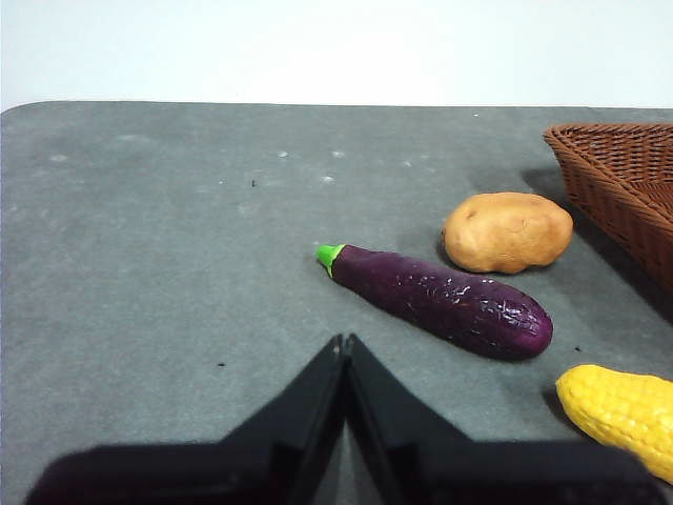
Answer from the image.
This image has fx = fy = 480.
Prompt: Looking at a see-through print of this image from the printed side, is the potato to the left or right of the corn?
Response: left

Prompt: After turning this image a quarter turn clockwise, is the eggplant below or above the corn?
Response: above

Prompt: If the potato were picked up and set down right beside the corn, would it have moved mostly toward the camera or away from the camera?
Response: toward the camera

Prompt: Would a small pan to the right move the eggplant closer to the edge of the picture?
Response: no

